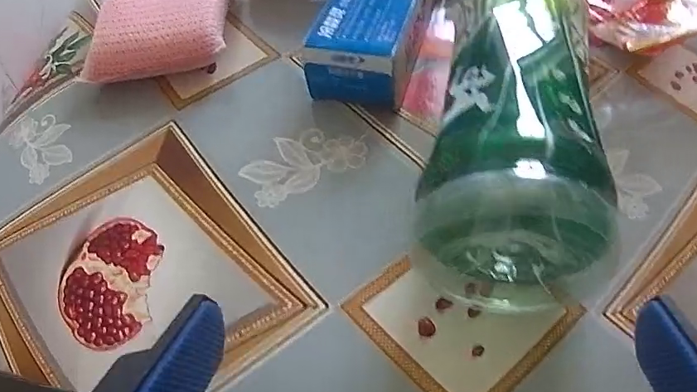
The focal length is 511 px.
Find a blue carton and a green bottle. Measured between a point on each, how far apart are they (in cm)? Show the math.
Blue carton: pixel (378, 19), depth ≈ 24.5 cm
Green bottle: pixel (519, 135), depth ≈ 15.2 cm
Difference across the image ≈ 8.1 cm
Depth difference = 24.5 - 15.2 = 9.3 cm
Distance = sqrt(difference across the image^2 + depth difference^2) = sqrt(8.1^2 + 9.3^2) = 12.3 cm
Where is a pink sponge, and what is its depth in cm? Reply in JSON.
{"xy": [159, 24], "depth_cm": 24.7}
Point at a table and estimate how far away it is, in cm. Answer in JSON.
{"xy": [291, 145], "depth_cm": 23.5}
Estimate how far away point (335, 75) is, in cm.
23.9
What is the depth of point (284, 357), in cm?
17.1
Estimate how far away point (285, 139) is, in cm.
23.7
